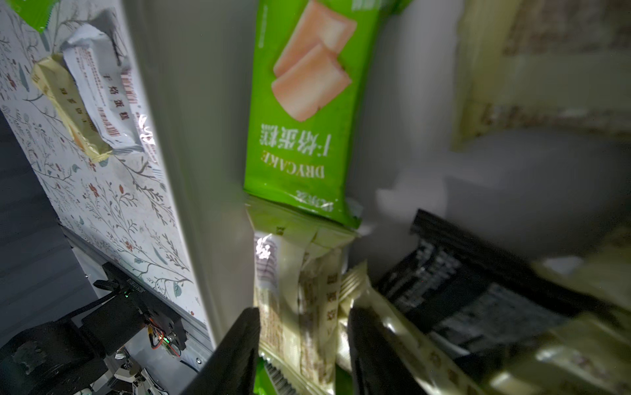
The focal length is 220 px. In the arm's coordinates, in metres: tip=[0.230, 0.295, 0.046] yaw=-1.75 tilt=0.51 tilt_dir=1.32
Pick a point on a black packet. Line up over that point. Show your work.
Black packet: at (467, 291)
Spot straight below the gripper: (306, 319)
Error right in the picture: about 0.052 m
Error up in the picture: about 0.029 m
Picture right, in the arm's axes = (cos(yaw), sin(yaw)) = (cos(-1.75), sin(-1.75)) = (-0.178, -0.984)
Picture up, in the arm's axes = (-sin(yaw), cos(yaw)) = (0.984, -0.178)
Move = error right * picture right + error up * picture up = 0.052 * (-0.178, -0.984) + 0.029 * (0.984, -0.178) = (0.019, -0.056) m
Goal = tip + move = (0.230, 0.295) + (0.019, -0.056) = (0.249, 0.239) m
Distance to move = sqrt(0.019^2 + (-0.056)^2) = 0.059 m
Already lined up (within 0.02 m)? 0.059 >= 0.02, so no
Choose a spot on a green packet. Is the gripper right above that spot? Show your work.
Green packet: at (314, 43)
Spot straight below the gripper: (306, 319)
Error right in the picture: about -0.005 m (as if seen from straight overhead; perspective puts the point's pixel right of the landing spot)
Error up in the picture: about 0.096 m
Picture right, in the arm's axes = (cos(yaw), sin(yaw)) = (cos(-1.75), sin(-1.75)) = (-0.178, -0.984)
Picture up, in the arm's axes = (-sin(yaw), cos(yaw)) = (0.984, -0.178)
Move = error right * picture right + error up * picture up = -0.005 * (-0.178, -0.984) + 0.096 * (0.984, -0.178) = (0.095, -0.012) m
Goal = tip + move = (0.230, 0.295) + (0.095, -0.012) = (0.325, 0.283) m
Distance to move = sqrt(0.095^2 + (-0.012)^2) = 0.096 m
Lined up (within 0.02 m)? 0.096 >= 0.02, so no
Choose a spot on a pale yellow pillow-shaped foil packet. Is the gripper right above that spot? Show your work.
Pale yellow pillow-shaped foil packet: at (51, 77)
Spot straight below the gripper: (306, 319)
Error right in the picture: about -0.240 m
Error up in the picture: about 0.090 m
Picture right, in the arm's axes = (cos(yaw), sin(yaw)) = (cos(-1.75), sin(-1.75)) = (-0.178, -0.984)
Picture up, in the arm's axes = (-sin(yaw), cos(yaw)) = (0.984, -0.178)
Move = error right * picture right + error up * picture up = -0.240 * (-0.178, -0.984) + 0.090 * (0.984, -0.178) = (0.131, 0.220) m
Goal = tip + move = (0.230, 0.295) + (0.131, 0.220) = (0.361, 0.515) m
Distance to move = sqrt(0.131^2 + 0.220^2) = 0.256 m
Lined up (within 0.02 m)? 0.256 >= 0.02, so no
